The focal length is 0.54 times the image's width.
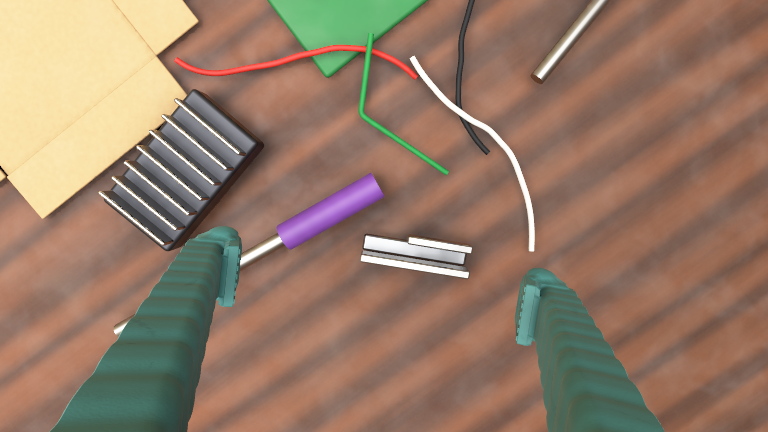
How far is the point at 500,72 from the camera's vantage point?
398 mm

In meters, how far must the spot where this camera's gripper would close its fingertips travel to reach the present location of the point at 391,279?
0.12

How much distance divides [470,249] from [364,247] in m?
0.10

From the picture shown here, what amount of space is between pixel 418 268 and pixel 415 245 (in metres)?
0.02

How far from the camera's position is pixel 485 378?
1.395 ft

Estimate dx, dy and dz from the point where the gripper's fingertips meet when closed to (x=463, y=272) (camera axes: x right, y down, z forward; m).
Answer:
(0.074, 0.006, 0.083)

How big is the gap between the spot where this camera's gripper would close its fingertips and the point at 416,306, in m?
0.13

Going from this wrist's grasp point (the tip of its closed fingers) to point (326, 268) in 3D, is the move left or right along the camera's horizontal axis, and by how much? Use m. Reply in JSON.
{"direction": "left", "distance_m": 0.053}

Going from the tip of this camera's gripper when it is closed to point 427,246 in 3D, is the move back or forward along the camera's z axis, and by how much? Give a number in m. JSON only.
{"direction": "forward", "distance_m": 0.086}

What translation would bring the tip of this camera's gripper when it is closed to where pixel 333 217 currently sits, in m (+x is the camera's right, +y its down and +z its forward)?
(-0.043, -0.044, 0.084)

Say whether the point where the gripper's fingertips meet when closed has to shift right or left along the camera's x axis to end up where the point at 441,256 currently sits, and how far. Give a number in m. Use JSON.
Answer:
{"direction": "right", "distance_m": 0.058}

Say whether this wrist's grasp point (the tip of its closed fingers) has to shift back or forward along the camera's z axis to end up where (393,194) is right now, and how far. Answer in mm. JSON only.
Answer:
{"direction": "forward", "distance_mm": 107}

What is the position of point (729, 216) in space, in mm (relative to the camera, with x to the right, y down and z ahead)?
(336, 0, 414)

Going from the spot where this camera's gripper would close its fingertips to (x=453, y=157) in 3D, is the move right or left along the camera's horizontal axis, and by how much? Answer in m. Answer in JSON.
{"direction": "right", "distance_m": 0.069}

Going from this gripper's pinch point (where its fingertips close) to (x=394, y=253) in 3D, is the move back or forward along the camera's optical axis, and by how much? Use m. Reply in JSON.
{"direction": "forward", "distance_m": 0.105}

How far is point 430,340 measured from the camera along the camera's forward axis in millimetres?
421

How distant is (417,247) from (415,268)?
0.03m

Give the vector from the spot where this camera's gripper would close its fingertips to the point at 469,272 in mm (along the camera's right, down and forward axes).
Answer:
(80, 6, 83)

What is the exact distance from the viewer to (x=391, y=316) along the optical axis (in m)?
0.42

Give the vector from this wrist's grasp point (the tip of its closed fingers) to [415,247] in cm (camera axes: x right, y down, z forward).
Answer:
(3.3, -1.5, 10.4)
